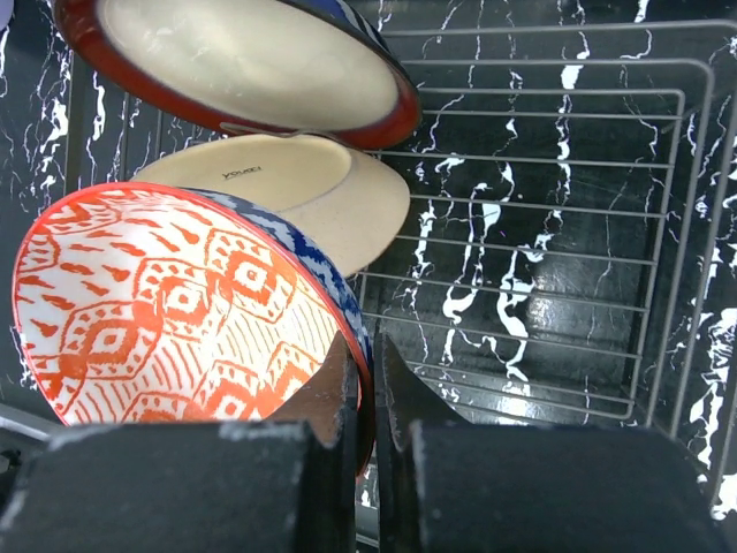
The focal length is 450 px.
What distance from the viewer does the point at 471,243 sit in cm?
33.6

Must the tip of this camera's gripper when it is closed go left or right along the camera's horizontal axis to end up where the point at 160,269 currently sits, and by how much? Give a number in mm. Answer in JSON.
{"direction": "left", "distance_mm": 72}

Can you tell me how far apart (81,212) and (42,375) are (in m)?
0.059

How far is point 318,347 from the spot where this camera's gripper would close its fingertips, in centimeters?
2.2

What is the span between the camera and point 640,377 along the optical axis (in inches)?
12.06

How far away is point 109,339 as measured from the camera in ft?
0.519

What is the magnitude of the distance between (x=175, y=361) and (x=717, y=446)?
0.337m

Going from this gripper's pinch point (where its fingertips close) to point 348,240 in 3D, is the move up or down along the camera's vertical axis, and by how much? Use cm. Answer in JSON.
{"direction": "up", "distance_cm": 4.0}

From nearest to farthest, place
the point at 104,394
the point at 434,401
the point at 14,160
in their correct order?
the point at 434,401 → the point at 104,394 → the point at 14,160

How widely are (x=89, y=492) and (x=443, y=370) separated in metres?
0.331

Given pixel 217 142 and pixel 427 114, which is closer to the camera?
pixel 217 142

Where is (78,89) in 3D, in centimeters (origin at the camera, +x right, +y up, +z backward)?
(-29.5, 19.2, -44.7)

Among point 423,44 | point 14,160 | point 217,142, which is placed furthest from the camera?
point 14,160

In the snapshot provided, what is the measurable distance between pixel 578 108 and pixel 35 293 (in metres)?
0.325

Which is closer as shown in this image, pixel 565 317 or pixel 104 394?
pixel 104 394

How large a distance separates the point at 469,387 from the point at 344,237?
0.577 feet

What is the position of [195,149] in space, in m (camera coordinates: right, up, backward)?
(-0.121, 0.090, -0.305)

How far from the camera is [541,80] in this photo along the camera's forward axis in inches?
12.45

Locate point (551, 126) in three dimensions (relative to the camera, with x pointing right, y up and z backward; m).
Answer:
(0.125, 0.109, -0.316)

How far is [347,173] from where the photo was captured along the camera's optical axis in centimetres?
26.0

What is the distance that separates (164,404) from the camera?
17.0cm

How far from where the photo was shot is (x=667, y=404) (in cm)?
30.2

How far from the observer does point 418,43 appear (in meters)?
0.341

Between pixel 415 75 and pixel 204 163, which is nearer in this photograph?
pixel 204 163

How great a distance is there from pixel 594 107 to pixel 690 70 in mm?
59

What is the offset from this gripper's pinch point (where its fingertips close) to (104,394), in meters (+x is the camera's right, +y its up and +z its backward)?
(-0.093, -0.020, -0.008)

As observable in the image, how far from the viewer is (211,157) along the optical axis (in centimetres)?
29.5
